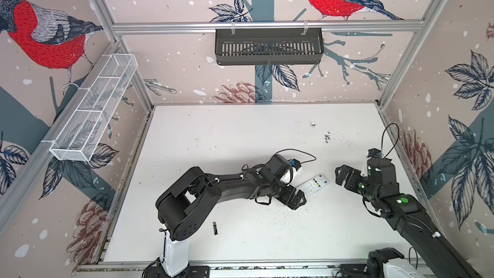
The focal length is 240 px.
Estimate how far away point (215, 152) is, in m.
1.085
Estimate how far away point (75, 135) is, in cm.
72.9
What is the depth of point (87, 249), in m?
0.825
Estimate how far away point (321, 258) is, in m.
0.796
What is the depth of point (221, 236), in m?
0.836
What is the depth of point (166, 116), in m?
1.221
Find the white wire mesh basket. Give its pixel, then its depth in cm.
(77, 138), 72.2 cm
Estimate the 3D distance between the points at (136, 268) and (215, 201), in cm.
50.2
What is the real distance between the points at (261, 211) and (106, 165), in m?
0.627
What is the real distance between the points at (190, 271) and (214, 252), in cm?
8.9
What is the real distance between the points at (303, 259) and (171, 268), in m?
0.424
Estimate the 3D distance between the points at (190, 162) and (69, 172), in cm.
42.0
